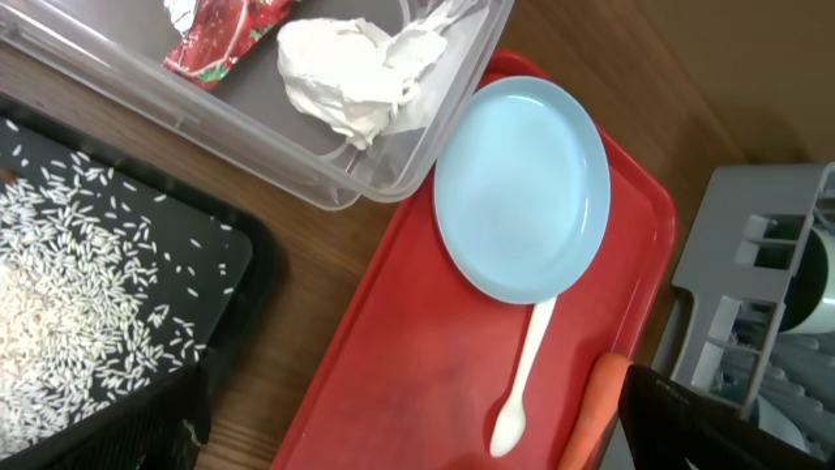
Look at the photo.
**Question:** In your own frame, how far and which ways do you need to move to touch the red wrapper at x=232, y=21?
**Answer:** Left by 4.2 in; up by 3.0 in; forward by 8.0 in.

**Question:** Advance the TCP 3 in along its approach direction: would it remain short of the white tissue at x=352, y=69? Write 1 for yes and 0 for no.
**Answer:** 1

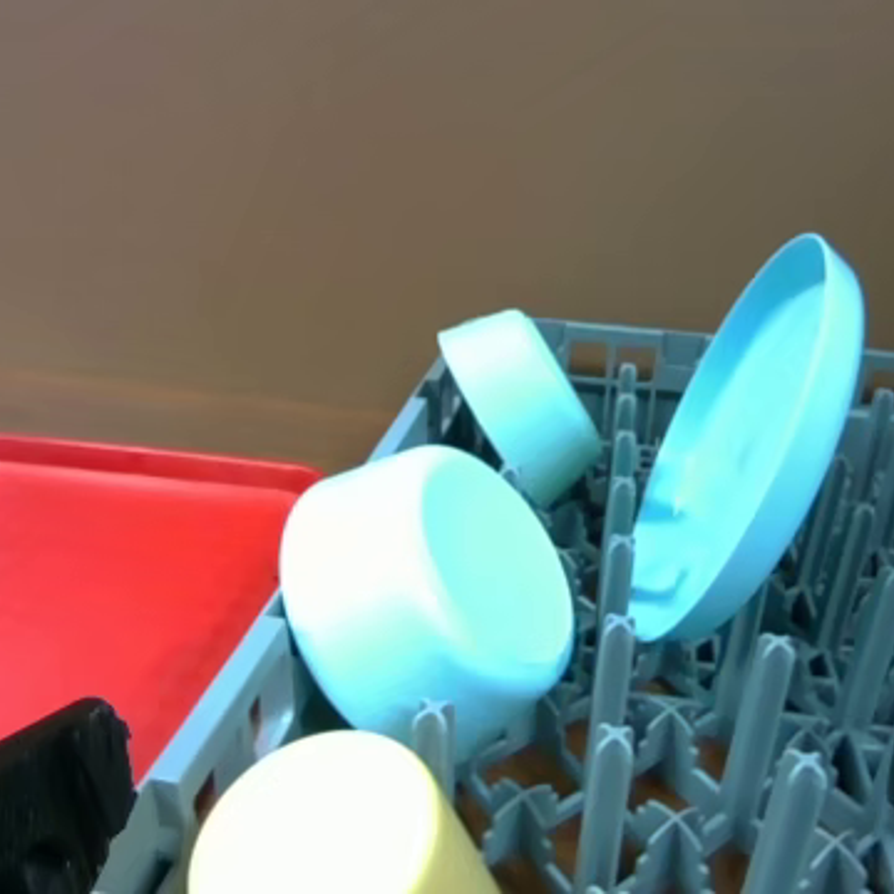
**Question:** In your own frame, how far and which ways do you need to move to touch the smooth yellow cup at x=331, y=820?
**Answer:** Left by 1.6 in; down by 3.1 in; forward by 2.2 in.

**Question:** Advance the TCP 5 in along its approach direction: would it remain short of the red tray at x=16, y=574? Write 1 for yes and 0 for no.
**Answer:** 1

